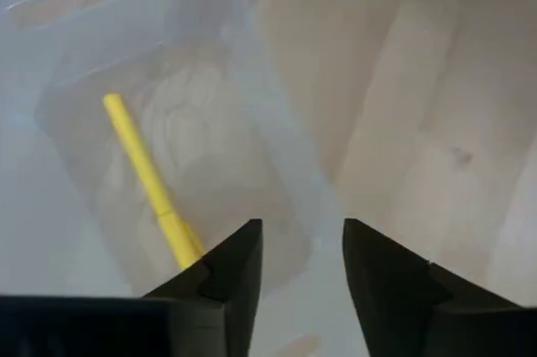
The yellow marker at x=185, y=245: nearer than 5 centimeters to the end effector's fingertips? Nope
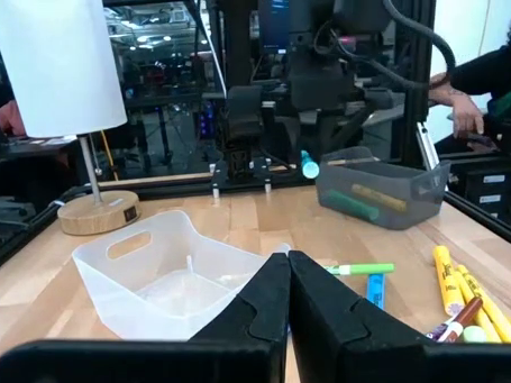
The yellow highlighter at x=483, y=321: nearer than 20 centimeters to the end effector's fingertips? Nope
